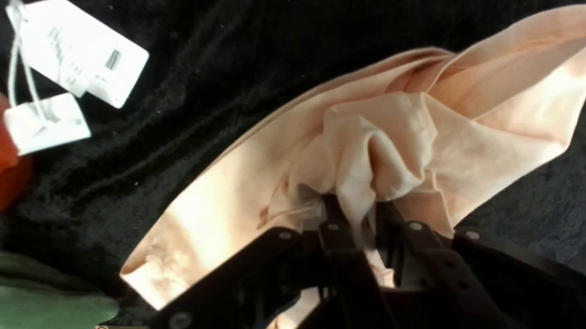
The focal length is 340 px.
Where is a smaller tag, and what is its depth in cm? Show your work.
Location: (37, 134)
Opposite edges: (40, 101), (52, 146)
Size in pixels = sqrt((52 - 40)^2 + (146 - 101)^2) = 47 px
True size ≈ 2.0 cm
Distance = focal length * true size / size in pixels = 340 * 2.0 / 47 = 14.5 cm
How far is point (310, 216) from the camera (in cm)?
15.9
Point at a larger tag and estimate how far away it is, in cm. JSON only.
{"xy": [74, 49], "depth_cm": 15.5}
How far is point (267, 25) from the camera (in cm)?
16.0
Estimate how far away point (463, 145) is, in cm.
14.8
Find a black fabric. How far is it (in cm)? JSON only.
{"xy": [243, 51], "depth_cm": 16.5}
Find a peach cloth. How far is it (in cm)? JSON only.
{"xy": [426, 129], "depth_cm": 14.1}
